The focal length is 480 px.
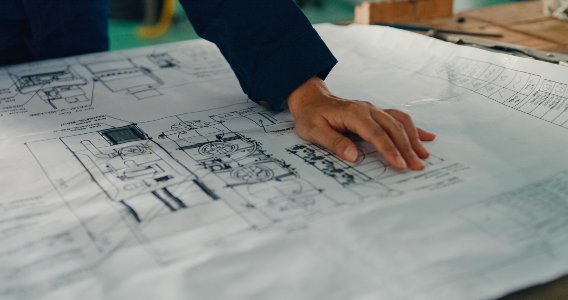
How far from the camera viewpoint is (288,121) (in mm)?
633

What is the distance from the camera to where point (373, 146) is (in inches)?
21.7

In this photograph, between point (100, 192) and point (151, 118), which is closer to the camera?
point (100, 192)

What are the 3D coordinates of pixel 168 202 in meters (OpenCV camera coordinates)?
(-0.11, 0.05, 0.44)

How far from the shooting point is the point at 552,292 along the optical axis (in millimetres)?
332

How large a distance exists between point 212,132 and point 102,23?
0.46 m

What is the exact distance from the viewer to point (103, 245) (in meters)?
0.38

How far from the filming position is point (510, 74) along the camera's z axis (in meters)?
0.67

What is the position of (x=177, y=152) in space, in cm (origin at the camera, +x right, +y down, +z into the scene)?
(-12, 0, 54)

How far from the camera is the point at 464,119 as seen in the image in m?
0.60

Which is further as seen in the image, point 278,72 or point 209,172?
point 278,72

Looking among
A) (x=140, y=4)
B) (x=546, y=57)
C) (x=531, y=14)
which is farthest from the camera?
(x=140, y=4)

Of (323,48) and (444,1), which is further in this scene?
(444,1)

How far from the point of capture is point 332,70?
78cm

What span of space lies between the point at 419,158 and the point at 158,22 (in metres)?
2.34

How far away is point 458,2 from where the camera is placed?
288 cm

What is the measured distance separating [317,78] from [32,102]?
0.41 m

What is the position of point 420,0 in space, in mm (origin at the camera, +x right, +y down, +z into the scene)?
(290, -317, 1014)

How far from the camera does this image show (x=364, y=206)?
42cm

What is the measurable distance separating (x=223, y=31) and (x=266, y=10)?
0.25ft

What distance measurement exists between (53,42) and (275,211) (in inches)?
25.0

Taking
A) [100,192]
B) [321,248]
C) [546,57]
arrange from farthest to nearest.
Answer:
[546,57], [100,192], [321,248]

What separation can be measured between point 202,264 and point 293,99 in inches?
12.7
